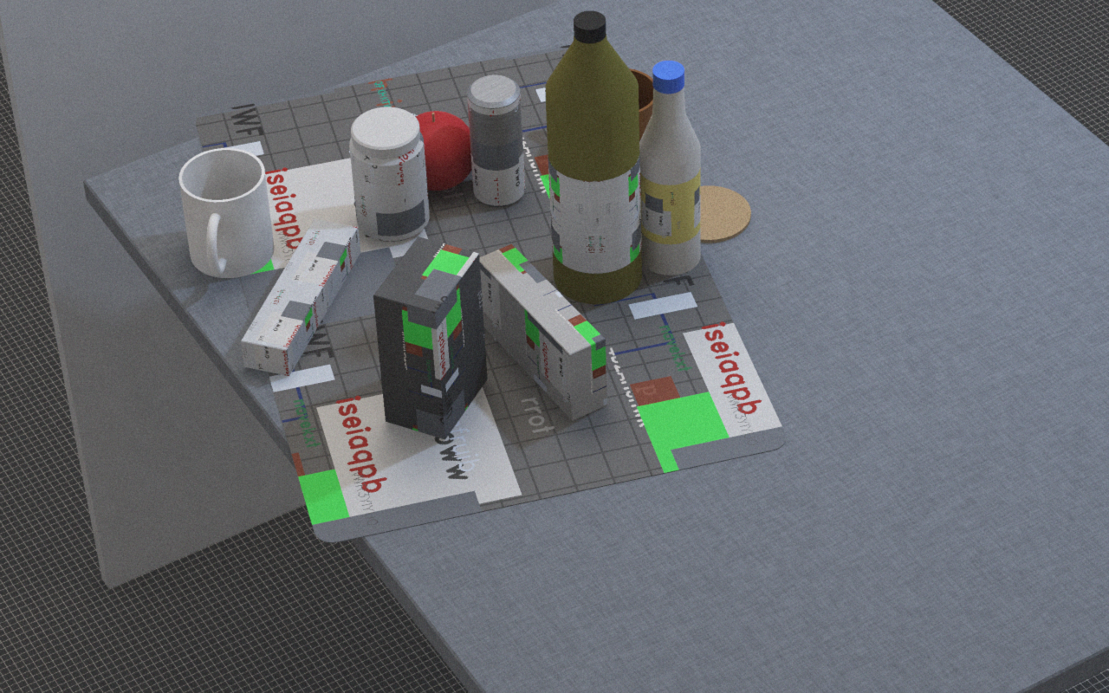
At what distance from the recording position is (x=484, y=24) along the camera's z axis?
11.708 feet

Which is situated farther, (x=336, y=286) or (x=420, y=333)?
(x=336, y=286)

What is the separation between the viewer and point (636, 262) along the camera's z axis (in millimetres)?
3016

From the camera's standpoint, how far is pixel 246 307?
119.58 inches

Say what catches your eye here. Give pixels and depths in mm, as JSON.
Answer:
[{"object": "jar", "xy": [389, 174], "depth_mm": 3038}, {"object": "mug", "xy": [226, 212], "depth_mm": 3014}]

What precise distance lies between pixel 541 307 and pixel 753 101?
1.577ft

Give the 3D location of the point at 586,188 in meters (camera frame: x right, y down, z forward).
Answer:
(0.030, -0.150, 2.925)

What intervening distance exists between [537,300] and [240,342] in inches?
12.16

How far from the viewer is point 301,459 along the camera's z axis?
2873mm

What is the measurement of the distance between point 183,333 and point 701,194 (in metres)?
0.759

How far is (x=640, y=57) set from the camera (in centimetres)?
332.0

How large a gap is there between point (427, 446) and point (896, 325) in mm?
476

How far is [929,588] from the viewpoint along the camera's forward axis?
2.726 m

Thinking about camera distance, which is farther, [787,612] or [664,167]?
[664,167]

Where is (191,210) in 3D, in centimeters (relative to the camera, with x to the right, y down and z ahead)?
(-35.7, -13.4, 302.7)

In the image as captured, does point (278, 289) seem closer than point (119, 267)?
Yes

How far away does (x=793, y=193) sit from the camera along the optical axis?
3140 mm

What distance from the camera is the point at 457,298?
2819 millimetres
